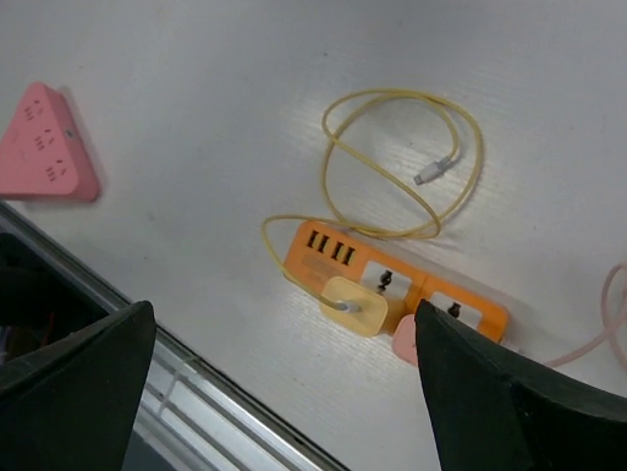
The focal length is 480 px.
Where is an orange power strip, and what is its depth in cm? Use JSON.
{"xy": [323, 253], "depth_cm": 35.2}
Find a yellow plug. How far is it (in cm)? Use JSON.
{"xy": [372, 315], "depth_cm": 28.8}
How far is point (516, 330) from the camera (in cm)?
31.8
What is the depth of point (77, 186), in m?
0.48
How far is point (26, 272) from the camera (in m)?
0.50
